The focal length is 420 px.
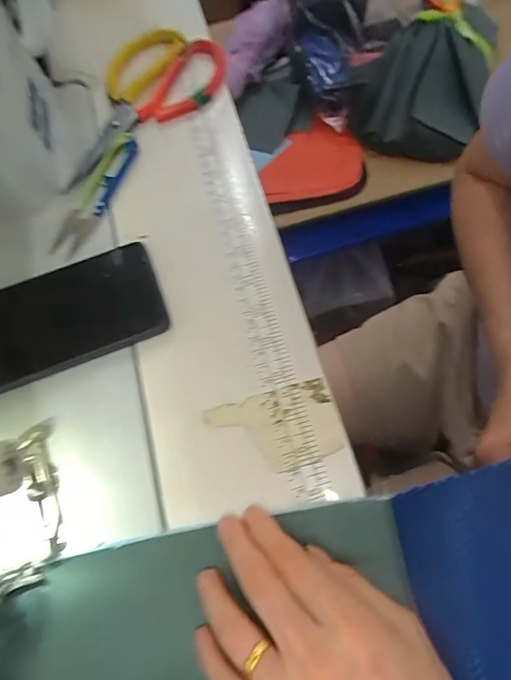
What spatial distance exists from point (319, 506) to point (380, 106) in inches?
23.27

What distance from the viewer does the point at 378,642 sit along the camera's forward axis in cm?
18.4

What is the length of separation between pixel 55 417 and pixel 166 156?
244 mm

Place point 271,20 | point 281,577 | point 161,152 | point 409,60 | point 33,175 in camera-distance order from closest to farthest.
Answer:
point 281,577, point 33,175, point 161,152, point 409,60, point 271,20

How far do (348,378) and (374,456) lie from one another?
14.3cm

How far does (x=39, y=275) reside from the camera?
0.317 metres

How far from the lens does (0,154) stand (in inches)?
12.18

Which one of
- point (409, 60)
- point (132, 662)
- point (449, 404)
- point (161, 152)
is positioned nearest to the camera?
point (132, 662)

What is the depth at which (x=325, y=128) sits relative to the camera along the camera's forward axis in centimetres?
65.0

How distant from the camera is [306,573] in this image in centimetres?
21.1

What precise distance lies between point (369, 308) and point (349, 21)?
0.488 meters

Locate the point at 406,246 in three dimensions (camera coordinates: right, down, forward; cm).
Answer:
(32.5, -20.2, 91.1)

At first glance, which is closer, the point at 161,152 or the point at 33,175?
the point at 33,175

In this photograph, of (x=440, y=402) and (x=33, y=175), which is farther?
(x=440, y=402)

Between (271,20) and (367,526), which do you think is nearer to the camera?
(367,526)

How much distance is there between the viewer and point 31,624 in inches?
9.44

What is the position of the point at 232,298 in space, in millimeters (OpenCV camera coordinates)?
(-17, -30, 309)

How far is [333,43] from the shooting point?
0.656m

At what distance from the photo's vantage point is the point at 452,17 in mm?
613

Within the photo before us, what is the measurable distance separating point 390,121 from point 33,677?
709 mm

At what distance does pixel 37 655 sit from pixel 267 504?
14.9cm

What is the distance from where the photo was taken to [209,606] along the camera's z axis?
220 mm

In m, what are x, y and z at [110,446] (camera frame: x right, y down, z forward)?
(-0.098, 0.072, 0.286)
